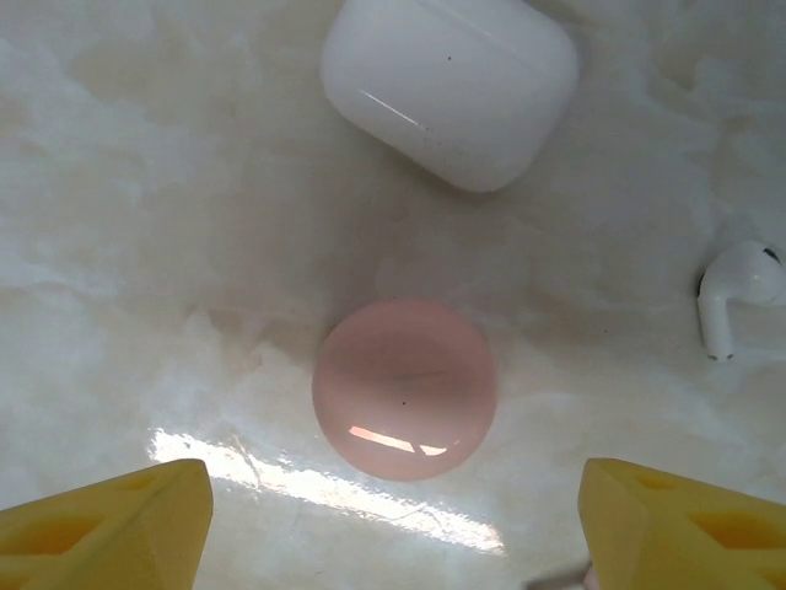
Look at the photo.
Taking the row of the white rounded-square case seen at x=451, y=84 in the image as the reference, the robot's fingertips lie below it.
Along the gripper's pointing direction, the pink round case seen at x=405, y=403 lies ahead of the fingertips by 3.0 cm.
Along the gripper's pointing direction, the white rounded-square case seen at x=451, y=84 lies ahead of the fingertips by 5.4 cm.
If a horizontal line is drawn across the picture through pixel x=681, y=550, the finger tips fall above it.
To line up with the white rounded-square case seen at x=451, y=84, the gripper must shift right.
